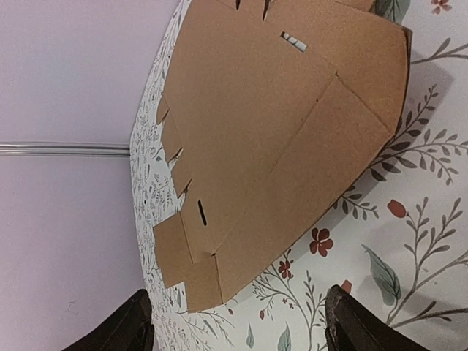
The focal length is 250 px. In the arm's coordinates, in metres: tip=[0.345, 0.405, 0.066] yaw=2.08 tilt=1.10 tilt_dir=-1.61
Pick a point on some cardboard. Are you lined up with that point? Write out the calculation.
Cardboard: at (275, 124)
Spot straight below the gripper: (326, 272)
Error right in the picture ≈ -0.034 m
Error up in the picture ≈ 0.087 m
Picture right, in the arm's axes = (cos(yaw), sin(yaw)) = (cos(2.08), sin(2.08)) = (-0.487, 0.873)
Picture up, in the arm's axes = (-sin(yaw), cos(yaw)) = (-0.873, -0.487)
Move = error right * picture right + error up * picture up = -0.034 * (-0.487, 0.873) + 0.087 * (-0.873, -0.487) = (-0.059, -0.072) m
Target = tip + move = (0.345, 0.405) + (-0.059, -0.072) = (0.286, 0.333) m
Distance to move = sqrt((-0.059)^2 + (-0.072)^2) = 0.093 m
Lined up (within 0.02 m)? 0.093 >= 0.02, so no
